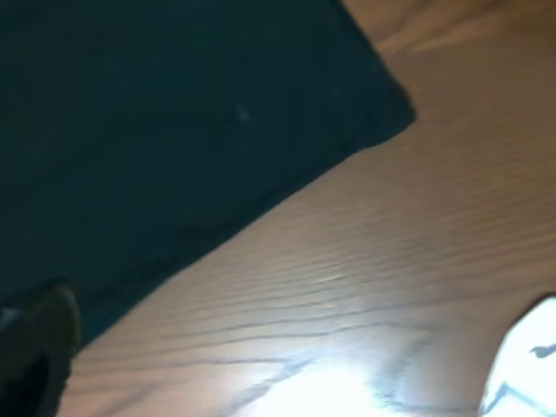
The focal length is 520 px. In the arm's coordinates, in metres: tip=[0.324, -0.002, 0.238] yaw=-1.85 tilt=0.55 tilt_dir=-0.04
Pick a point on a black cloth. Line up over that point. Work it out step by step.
Black cloth: at (103, 75)
Going straight down, the gripper lands at: (379, 225)
Offset right in the picture ≈ -0.199 m
Offset up in the picture ≈ 0.103 m
Picture right, in the arm's axes = (cos(yaw), sin(yaw)) = (cos(-1.85), sin(-1.85)) = (-0.276, -0.961)
Picture up, in the arm's axes = (-sin(yaw), cos(yaw)) = (0.961, -0.276)
Move = offset right × picture right + offset up × picture up = -0.199 × (-0.276, -0.961) + 0.103 × (0.961, -0.276) = (0.154, 0.163) m
Goal = tip + move = (0.324, -0.002) + (0.154, 0.163) = (0.478, 0.161) m
Distance to move = √(0.154² + 0.163²) = 0.224 m
Already lined up (within 0.02 m)? 0.224 ≥ 0.02, so no
